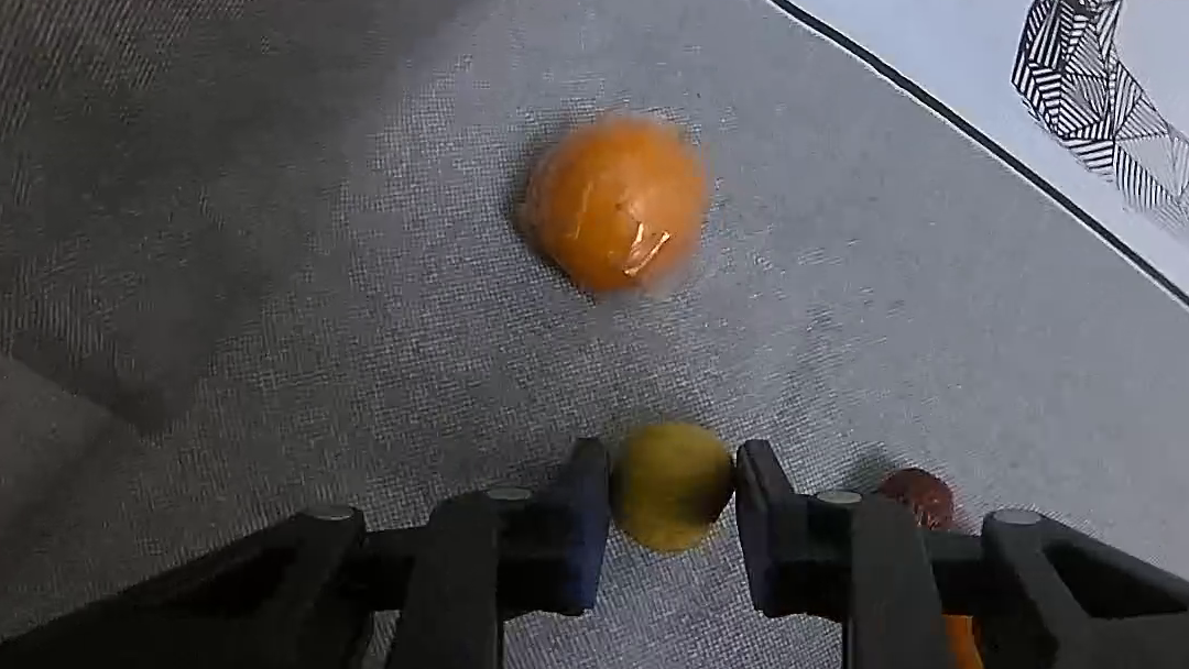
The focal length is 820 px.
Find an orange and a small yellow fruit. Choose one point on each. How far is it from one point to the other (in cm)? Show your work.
Orange: at (612, 208), depth ≈ 17.0 cm
Small yellow fruit: at (674, 471), depth ≈ 14.7 cm
Gap in the image plane ≈ 5.1 cm
Depth gap = 17.0 - 14.7 = 2.3 cm
Distance = √(gap in the image plane² + depth gap²) = √(5.1² + 2.3²) = 5.6 cm
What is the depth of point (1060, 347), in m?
0.242
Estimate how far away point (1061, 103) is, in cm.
28.8
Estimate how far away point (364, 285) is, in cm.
16.7
